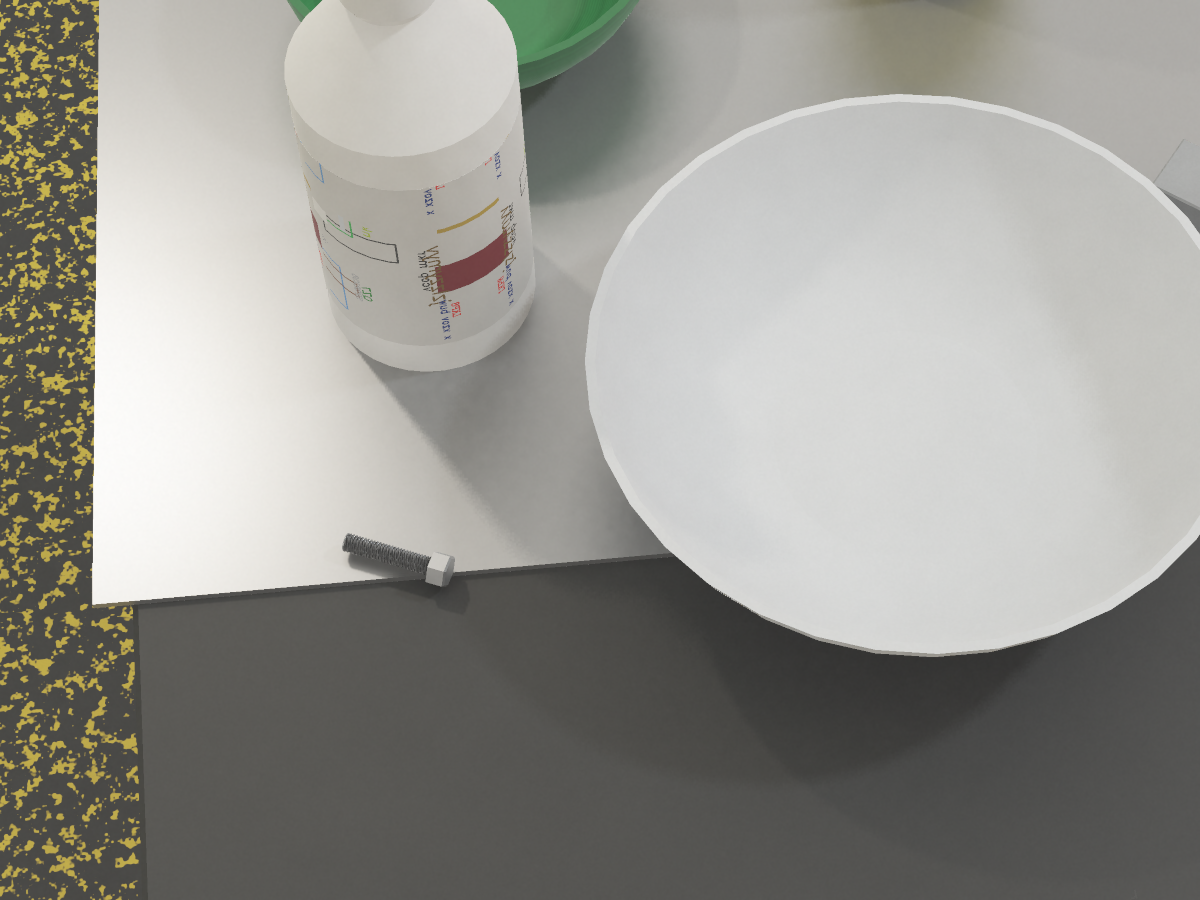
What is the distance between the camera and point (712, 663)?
0.806 m

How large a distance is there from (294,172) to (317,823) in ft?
0.762

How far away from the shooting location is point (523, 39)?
922 millimetres

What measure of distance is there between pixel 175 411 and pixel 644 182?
17.1 centimetres

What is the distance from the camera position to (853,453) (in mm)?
834

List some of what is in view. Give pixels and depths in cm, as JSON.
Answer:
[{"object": "bolt", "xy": [403, 558], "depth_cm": 81.6}]

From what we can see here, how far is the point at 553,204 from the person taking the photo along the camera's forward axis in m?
0.891

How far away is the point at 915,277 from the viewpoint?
2.827ft

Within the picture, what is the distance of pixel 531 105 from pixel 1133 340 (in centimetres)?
21.9

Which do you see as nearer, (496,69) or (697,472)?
(496,69)

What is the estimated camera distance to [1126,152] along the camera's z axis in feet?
2.938

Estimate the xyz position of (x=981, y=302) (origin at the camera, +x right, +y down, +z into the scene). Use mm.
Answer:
(120, -47, 858)

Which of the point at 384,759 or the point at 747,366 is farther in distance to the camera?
the point at 747,366

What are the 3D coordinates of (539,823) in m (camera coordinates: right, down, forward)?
(-0.017, 0.107, 0.781)

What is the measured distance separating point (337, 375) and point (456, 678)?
11.3 cm

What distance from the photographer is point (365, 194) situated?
78.1cm

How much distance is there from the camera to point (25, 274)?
2.024 m

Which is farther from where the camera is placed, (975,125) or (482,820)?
(975,125)
